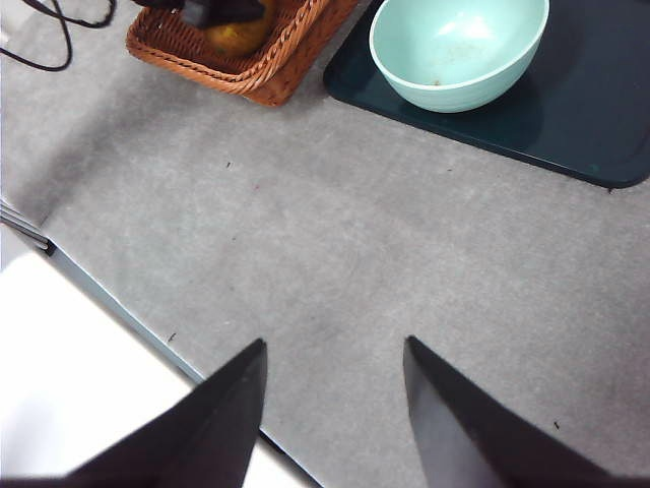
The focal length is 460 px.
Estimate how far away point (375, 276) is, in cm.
32.6
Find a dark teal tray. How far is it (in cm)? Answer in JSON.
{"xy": [574, 119], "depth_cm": 31.8}
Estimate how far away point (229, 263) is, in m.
0.373
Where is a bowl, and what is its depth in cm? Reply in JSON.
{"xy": [450, 55], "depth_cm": 37.4}
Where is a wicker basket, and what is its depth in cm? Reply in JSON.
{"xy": [160, 40], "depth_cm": 46.4}
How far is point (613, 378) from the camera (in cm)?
25.4
